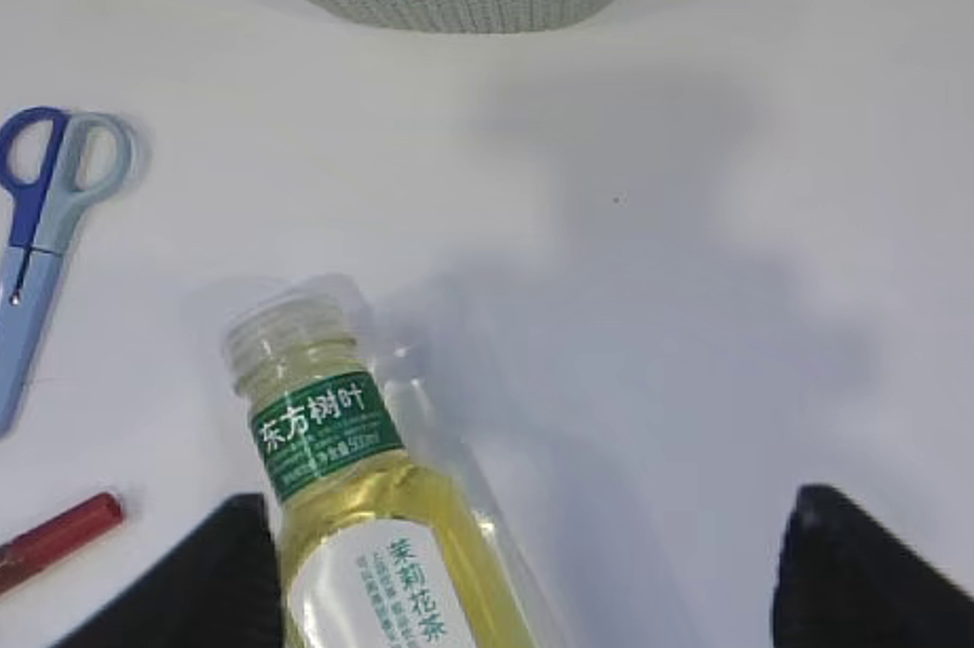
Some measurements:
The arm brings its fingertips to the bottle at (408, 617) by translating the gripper three centimetres left, twelve centimetres down and twelve centimetres forward.
